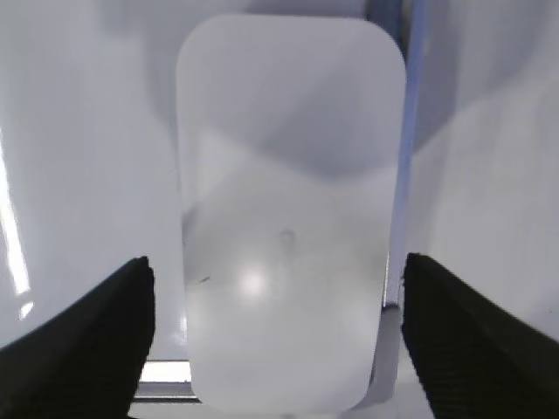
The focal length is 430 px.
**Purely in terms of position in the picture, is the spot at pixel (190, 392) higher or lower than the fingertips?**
The spot at pixel (190, 392) is lower in the picture.

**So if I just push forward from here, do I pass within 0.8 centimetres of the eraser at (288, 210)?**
No.

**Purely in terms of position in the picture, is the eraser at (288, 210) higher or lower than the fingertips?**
In the picture, the eraser at (288, 210) appears higher than the fingertips.

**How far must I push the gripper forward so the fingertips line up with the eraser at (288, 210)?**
0.007 metres ahead.

